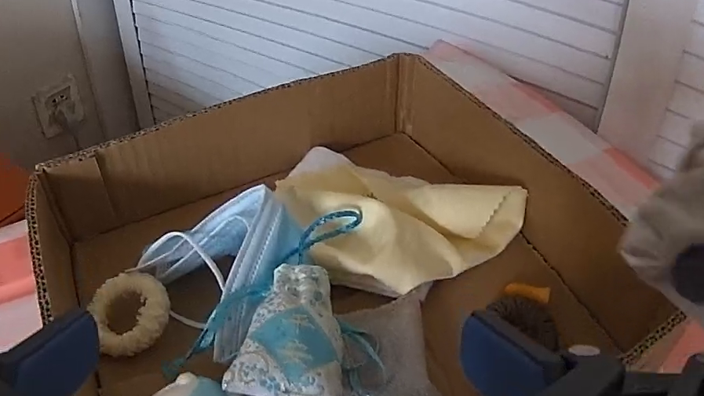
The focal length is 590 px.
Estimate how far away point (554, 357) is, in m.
0.099
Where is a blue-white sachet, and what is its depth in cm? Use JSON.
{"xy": [291, 342], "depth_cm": 22.6}
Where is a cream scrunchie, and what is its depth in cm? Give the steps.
Position in the image: (130, 316)
Opposite edges: (119, 274), (143, 352)
Apparent size = sqrt((143 - 119)^2 + (352 - 274)^2) = 82 px
True size: about 4.0 cm
Depth = focal length * true size / apparent size = 590 * 4.0 / 82 = 28.8 cm
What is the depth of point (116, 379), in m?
0.264
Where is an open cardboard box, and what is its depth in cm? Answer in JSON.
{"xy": [413, 98], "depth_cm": 38.6}
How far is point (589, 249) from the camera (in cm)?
26.1
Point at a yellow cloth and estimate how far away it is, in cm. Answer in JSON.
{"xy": [413, 224], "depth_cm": 29.0}
